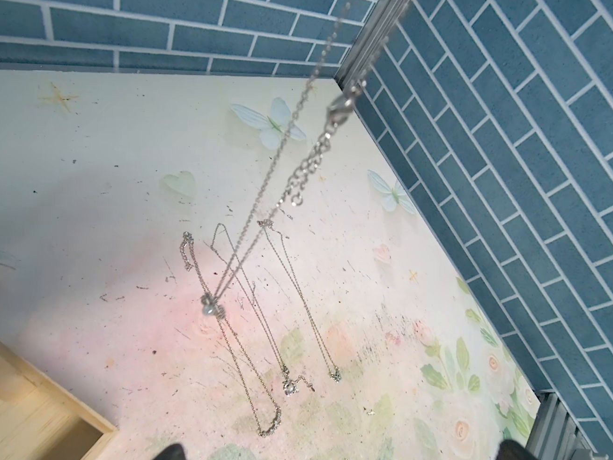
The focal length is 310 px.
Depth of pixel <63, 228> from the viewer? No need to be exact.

I'd say 0.31 meters.

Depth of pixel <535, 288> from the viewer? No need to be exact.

I'd say 0.52 meters.

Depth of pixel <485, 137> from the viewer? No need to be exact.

I'd say 0.52 meters.

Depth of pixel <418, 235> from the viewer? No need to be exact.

I'd say 0.55 meters.

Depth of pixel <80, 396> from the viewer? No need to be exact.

I'd say 0.26 meters.

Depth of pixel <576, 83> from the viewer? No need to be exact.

I'd say 0.42 meters.

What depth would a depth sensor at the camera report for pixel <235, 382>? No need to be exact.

About 0.31 meters from the camera.

